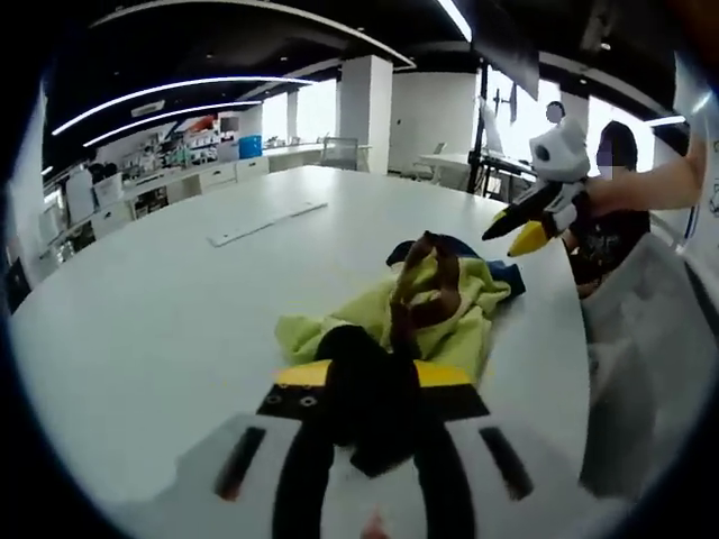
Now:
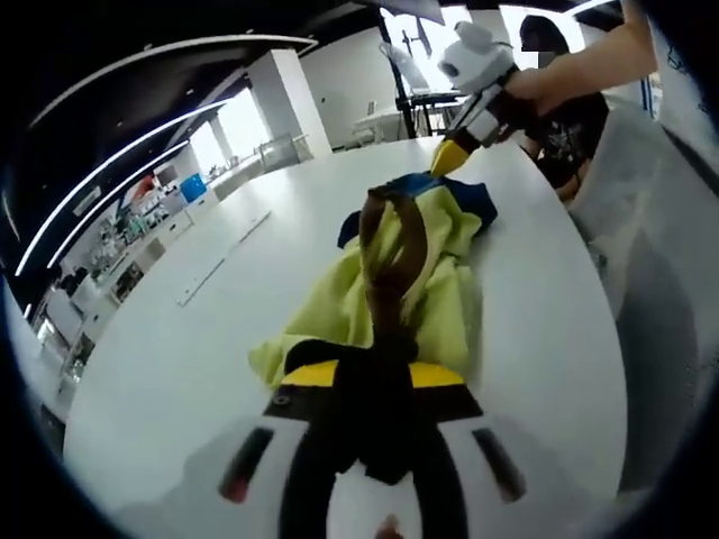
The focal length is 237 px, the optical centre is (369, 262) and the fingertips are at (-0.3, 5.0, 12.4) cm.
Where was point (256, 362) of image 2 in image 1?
[284, 328]
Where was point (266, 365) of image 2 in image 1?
[296, 335]
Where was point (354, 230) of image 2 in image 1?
[402, 256]
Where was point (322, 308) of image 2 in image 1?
[369, 309]
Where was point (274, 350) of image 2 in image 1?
[310, 325]
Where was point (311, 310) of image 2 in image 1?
[359, 306]
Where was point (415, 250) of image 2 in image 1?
[449, 296]
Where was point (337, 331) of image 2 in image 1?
[375, 331]
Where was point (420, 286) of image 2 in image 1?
[452, 323]
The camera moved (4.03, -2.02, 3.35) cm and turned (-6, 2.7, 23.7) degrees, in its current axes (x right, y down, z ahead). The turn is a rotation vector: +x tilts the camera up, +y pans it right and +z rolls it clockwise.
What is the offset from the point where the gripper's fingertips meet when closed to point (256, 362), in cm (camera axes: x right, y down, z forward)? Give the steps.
In image 1: (284, 328)
Lens distortion: too large to triangulate
Depth ≈ 17.0 cm
Right of the camera ≈ -9.5 cm
Down from the camera ≈ 8.4 cm
From the fingertips = (right, down, depth) - fingertips = (-9.5, 8.4, 17.0) - (-0.3, 5.0, 12.4) = (-9.2, 3.4, 4.6) cm
Between the fingers? no
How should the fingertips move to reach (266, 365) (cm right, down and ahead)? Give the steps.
In image 1: (296, 335)
Lens distortion: too large to triangulate
Depth ≈ 16.1 cm
Right of the camera ≈ -8.1 cm
Down from the camera ≈ 8.1 cm
From the fingertips = (right, down, depth) - fingertips = (-8.1, 8.1, 16.1) - (-0.3, 5.0, 12.4) = (-7.8, 3.1, 3.7) cm
Between the fingers? no
